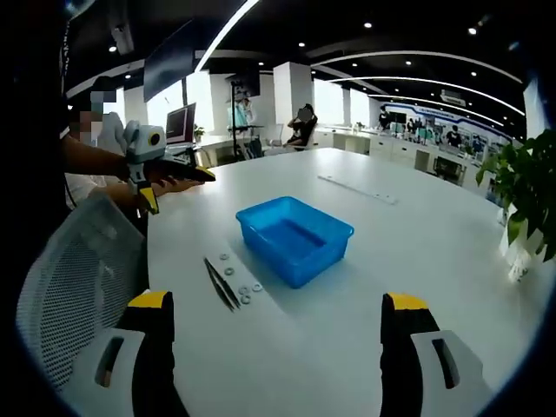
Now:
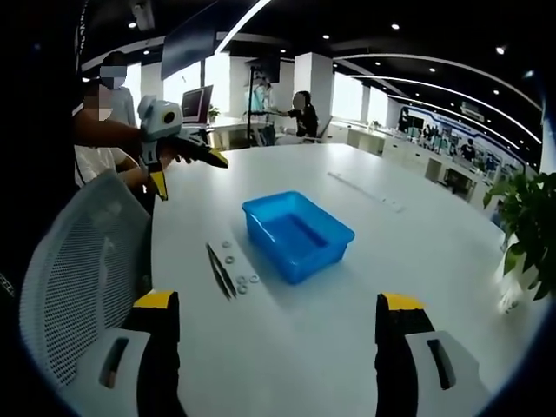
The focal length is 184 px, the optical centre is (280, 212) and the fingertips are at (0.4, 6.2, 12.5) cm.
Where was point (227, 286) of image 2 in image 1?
[229, 297]
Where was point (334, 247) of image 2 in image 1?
[334, 244]
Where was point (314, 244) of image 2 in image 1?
[313, 245]
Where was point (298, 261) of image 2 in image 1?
[298, 262]
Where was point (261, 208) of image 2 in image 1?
[256, 216]
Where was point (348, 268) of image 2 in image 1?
[351, 265]
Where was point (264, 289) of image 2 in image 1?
[268, 297]
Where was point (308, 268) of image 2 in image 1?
[310, 270]
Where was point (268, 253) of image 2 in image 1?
[267, 259]
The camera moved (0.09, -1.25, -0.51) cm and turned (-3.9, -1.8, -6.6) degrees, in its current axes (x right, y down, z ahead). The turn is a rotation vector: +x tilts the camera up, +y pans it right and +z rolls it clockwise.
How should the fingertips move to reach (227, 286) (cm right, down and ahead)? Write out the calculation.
Same point in image 1: (229, 297)
Lens distortion: too large to triangulate
Estimated depth ≈ 23.4 cm
Right of the camera ≈ -7.3 cm
Down from the camera ≈ 10.2 cm
Offset = (right, down, depth) - fingertips = (-7.3, 10.2, 23.4) - (0.4, 6.2, 12.5) = (-7.7, 4.0, 10.9) cm
Is that point where the fingertips would close? no
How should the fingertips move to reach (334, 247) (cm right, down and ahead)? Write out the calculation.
Same point in image 1: (334, 244)
Lens distortion: small
With the camera's turn undone = (334, 244) rotated by (3.9, 1.8, 6.6) degrees = (336, 238)
Disparity in y = 238 - 247 = -9 px, too small to triangulate
Estimated depth ≈ 24.1 cm
Right of the camera ≈ 7.3 cm
Down from the camera ≈ 4.7 cm
Offset = (right, down, depth) - fingertips = (7.3, 4.7, 24.1) - (0.4, 6.2, 12.5) = (6.9, -1.5, 11.6) cm
Is that point where the fingertips would close? no
